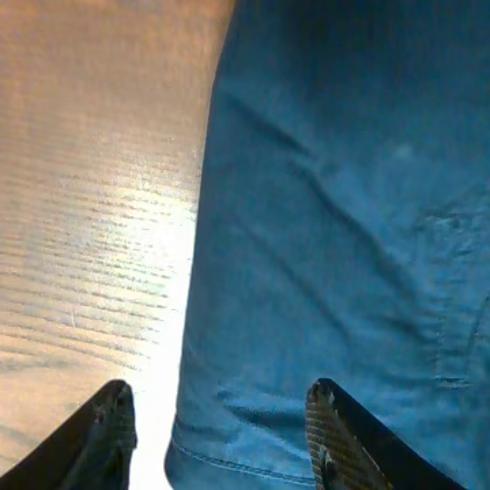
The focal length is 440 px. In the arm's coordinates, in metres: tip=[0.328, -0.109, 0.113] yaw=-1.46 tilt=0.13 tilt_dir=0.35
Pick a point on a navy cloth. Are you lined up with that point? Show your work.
Navy cloth: pixel (425, 252)
Where the gripper would land: (226, 237)
Offset right in the image ≈ 0.092 m
Offset up in the image ≈ -0.005 m
Image right, in the arm's axes = (cos(yaw), sin(yaw)) = (cos(-1.46), sin(-1.46)) = (0.111, -0.994)
Image up, in the arm's axes = (-sin(yaw), cos(yaw)) = (0.994, 0.111)
Move = offset right × image right + offset up × image up = 0.092 × (0.111, -0.994) + (-0.005) × (0.994, 0.111) = (0.005, -0.092) m
Goal = tip + move = (0.328, -0.109) + (0.005, -0.092) = (0.333, -0.201) m
Distance to move = √(0.005² + (-0.092)²) = 0.092 m
Lined up (within 0.02 m)? 0.092 ≥ 0.02, so no
